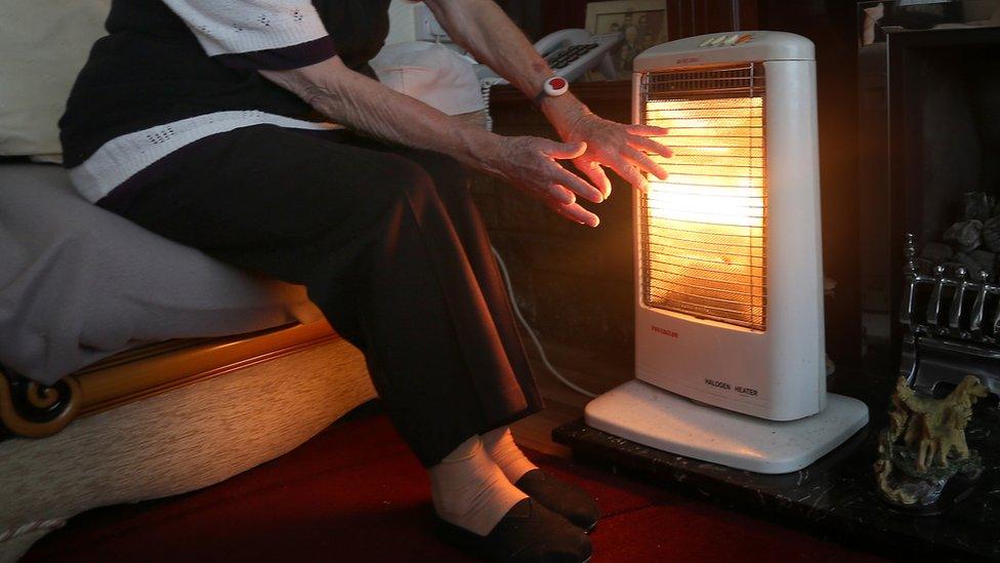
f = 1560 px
1. Tell me which of the black trousers and the white electrical cable is more distant from the lens.
the white electrical cable
2. From the camera, how far is the black shoe located at (523, 537)?
approximately 1.92 m
3. Compare the telephone handset with the glowing heating element: which one is closer to the camera?
the glowing heating element
4. Is the gap between the camera and the ceramic figurine ornament smaller than 0.9 m? (Y/N)
N
5. Kindly provide the distance between the ceramic figurine ornament located at (926, 444) and the white electrical cable located at (531, 331).
approximately 0.89 m
